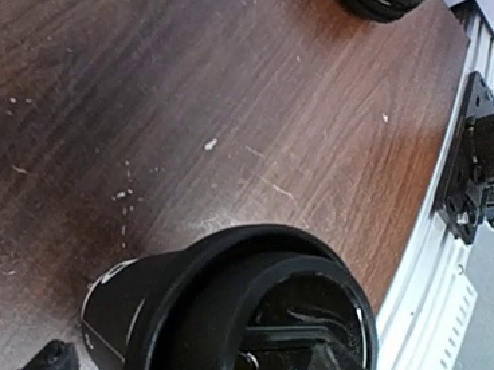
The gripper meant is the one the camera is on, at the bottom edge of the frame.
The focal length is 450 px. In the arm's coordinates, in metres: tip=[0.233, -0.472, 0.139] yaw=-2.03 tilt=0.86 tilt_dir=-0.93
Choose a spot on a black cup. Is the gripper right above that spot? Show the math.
Black cup: pixel (200, 334)
Going straight down, the gripper lands at: (164, 354)
Gap right in the picture ≈ 0.007 m
Gap up in the picture ≈ 0.006 m
Picture right, in the arm's axes = (cos(yaw), sin(yaw)) = (cos(-2.03), sin(-2.03)) = (-0.443, -0.896)
Picture up, in the arm's axes = (-sin(yaw), cos(yaw)) = (0.896, -0.443)
Move = gap right * picture right + gap up * picture up = 0.007 * (-0.443, -0.896) + 0.006 * (0.896, -0.443) = (0.002, -0.009) m
New position = tip + move = (0.233, -0.472) + (0.002, -0.009) = (0.235, -0.481) m
Distance to move = sqrt(0.002^2 + (-0.009)^2) = 0.009 m
Lined up (within 0.02 m)? 0.009 < 0.02, so yes
